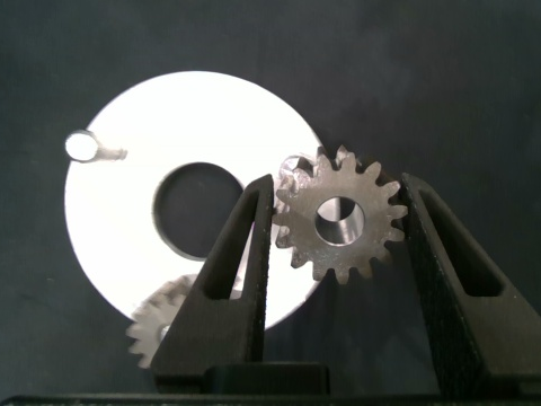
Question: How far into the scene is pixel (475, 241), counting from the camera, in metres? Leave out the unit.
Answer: 0.085

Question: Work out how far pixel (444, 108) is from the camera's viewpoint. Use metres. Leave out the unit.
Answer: 0.176

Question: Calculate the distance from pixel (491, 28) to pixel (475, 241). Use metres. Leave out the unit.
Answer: 0.140

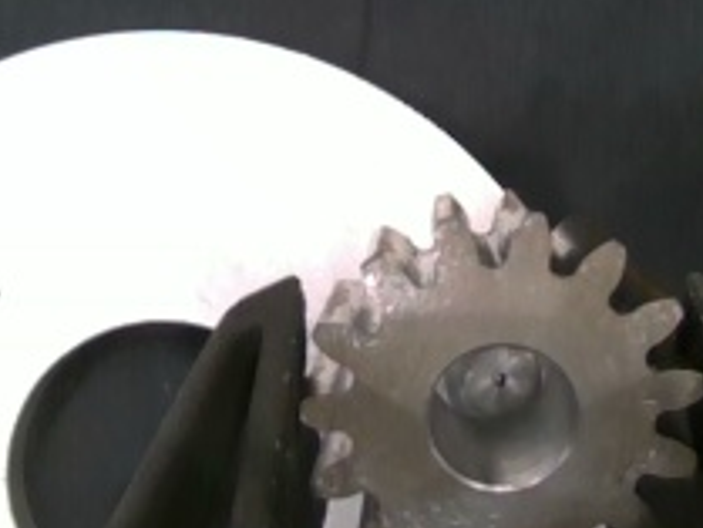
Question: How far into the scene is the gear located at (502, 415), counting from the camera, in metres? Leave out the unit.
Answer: 0.115

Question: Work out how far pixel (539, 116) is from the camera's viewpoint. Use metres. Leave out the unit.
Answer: 0.171

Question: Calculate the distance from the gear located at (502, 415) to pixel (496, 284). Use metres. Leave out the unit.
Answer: 0.017

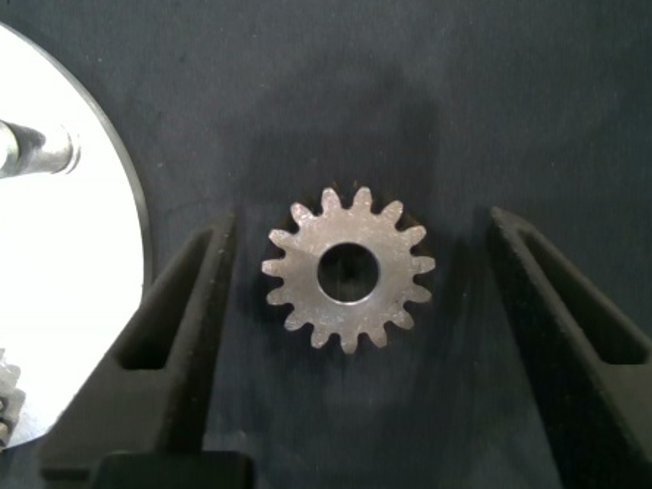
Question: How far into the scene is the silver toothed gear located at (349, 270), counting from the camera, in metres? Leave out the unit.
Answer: 0.134

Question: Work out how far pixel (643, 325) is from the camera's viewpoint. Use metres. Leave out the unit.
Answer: 0.142

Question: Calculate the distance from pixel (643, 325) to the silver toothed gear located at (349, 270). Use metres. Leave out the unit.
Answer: 0.089

